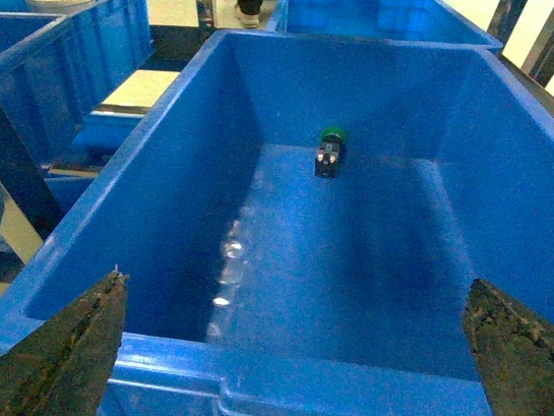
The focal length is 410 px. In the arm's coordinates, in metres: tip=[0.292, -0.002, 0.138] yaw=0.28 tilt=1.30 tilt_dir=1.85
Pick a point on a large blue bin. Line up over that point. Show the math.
Large blue bin: pixel (351, 391)
Going straight down, the gripper lands at: (280, 399)
Offset right in the image ≈ 0.028 m
Offset up in the image ≈ 0.004 m
Image right, in the arm's axes = (cos(yaw), sin(yaw)) = (cos(0.28), sin(0.28)) = (0.961, 0.276)
Image up, in the arm's axes = (-sin(yaw), cos(yaw)) = (-0.276, 0.961)
Move = offset right × image right + offset up × image up = 0.028 × (0.961, 0.276) + 0.004 × (-0.276, 0.961) = (0.026, 0.012) m
Target = tip + move = (0.292, -0.002) + (0.026, 0.012) = (0.318, 0.010) m
Length of the move = √(0.026² + 0.012²) = 0.029 m
Lined up before the move (within 0.02 m)? 0.029 ≥ 0.02, so no
